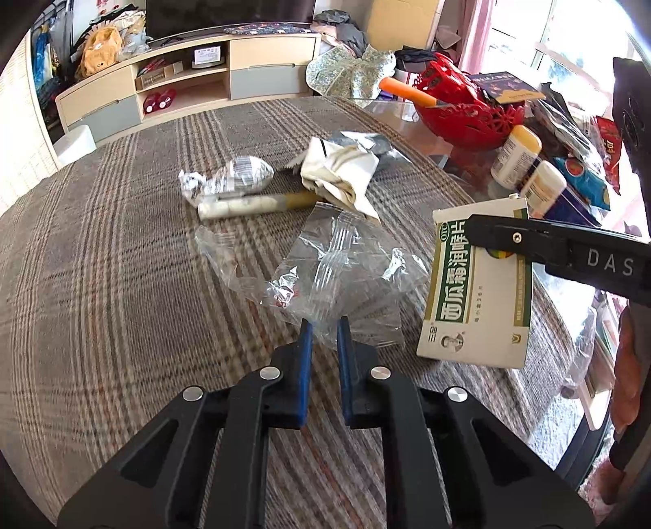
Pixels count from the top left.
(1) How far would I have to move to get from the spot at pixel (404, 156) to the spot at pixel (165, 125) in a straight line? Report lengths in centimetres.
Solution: It's about 34.2 cm.
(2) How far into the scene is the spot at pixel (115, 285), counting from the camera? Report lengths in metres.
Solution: 0.136 m, roughly.
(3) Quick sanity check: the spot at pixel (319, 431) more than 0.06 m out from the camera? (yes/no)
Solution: yes
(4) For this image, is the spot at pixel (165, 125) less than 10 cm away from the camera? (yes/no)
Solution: no
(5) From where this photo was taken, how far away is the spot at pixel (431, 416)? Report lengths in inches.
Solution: Looks like 2.4 in.
